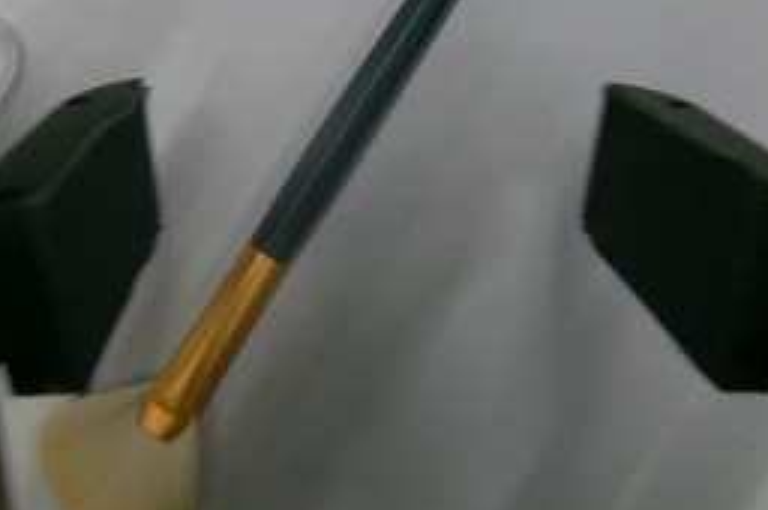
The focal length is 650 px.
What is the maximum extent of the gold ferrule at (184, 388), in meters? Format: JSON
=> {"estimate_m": 0.035}
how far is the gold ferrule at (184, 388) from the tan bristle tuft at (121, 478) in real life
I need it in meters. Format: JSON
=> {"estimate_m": 0.019}
